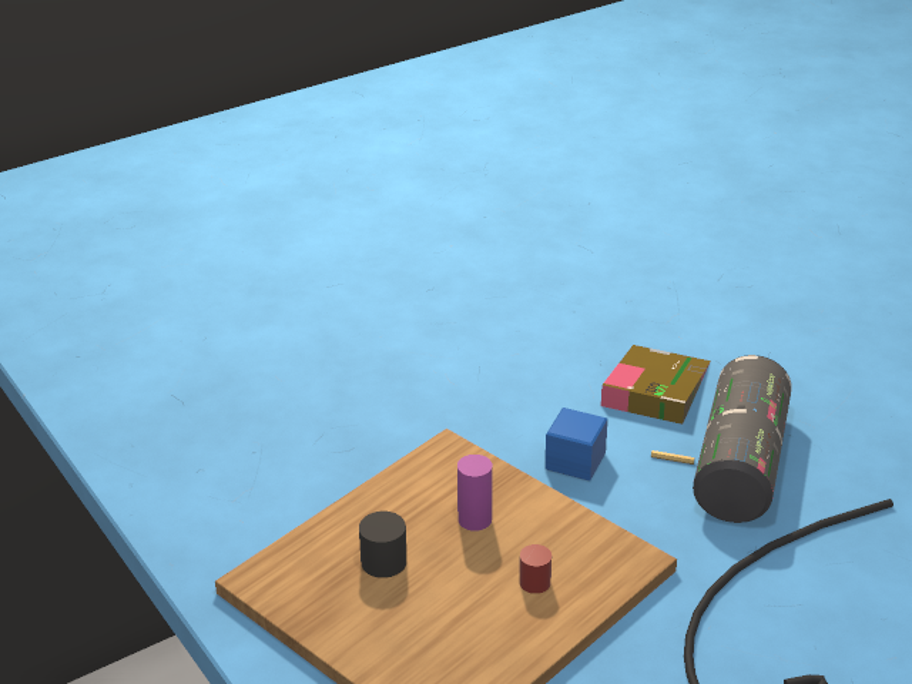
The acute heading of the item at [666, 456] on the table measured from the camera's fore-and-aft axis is 73 deg.
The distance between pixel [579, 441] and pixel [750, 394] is 13 cm.
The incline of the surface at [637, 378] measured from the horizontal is 13 deg.
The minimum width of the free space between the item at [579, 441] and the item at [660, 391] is 5 cm.
